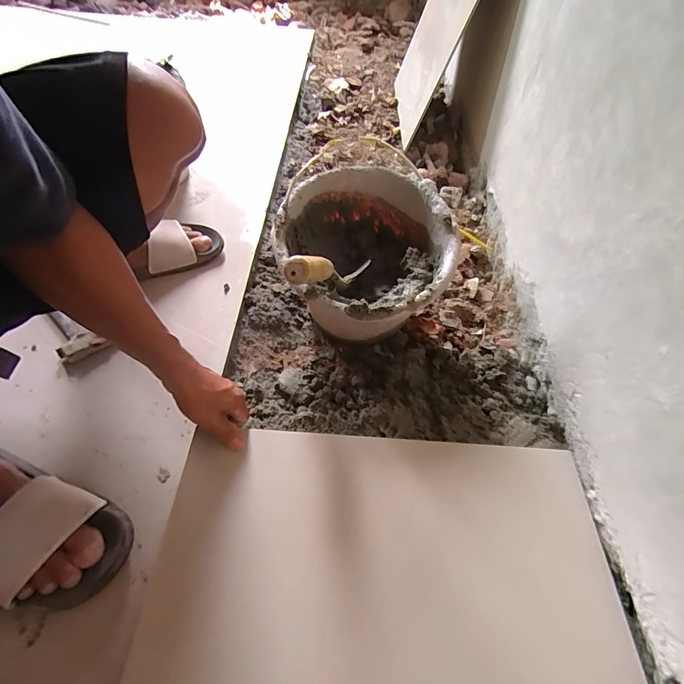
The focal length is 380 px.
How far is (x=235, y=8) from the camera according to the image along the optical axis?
179.7 cm

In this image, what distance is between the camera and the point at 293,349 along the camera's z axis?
67.4cm

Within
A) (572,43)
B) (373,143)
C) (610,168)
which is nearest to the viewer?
(610,168)

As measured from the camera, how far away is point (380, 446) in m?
0.51

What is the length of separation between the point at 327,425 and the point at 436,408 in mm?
169

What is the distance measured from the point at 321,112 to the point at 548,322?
984 millimetres

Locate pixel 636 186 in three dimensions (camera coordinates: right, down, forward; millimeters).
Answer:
(337, -178, 413)

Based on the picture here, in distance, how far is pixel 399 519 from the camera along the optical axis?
493mm

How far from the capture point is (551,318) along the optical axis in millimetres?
592

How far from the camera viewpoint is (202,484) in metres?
0.48

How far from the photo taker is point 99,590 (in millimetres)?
417

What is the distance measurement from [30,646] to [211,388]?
294mm

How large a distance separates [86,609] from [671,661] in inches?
23.10

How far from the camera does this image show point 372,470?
1.643 feet

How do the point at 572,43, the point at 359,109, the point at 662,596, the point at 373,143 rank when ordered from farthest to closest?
the point at 359,109 → the point at 373,143 → the point at 572,43 → the point at 662,596

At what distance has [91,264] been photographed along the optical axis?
365 mm

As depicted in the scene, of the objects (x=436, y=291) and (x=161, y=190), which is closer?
(x=161, y=190)

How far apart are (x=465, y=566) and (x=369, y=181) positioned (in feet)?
1.91

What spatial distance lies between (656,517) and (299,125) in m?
1.26

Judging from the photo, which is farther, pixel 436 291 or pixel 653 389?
pixel 436 291

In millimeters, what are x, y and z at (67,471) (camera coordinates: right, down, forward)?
(-342, 161, 501)

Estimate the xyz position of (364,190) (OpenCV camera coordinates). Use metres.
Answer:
(0.039, -0.263, 0.647)

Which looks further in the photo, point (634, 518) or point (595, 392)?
point (595, 392)
